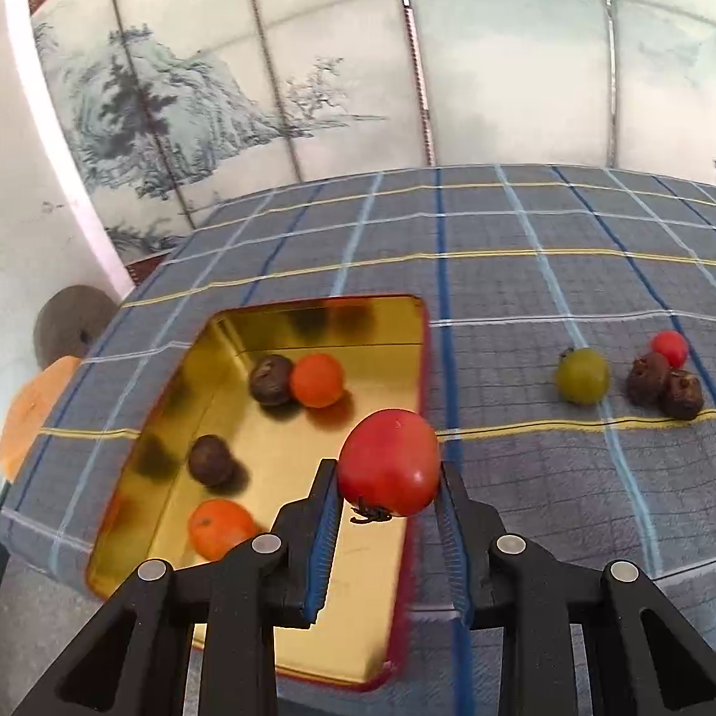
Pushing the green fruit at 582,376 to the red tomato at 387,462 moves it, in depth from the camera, closer
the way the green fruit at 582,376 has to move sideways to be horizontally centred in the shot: left.
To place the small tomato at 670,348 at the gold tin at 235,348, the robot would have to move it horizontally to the left in the image.
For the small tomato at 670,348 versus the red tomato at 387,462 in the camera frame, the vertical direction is up.
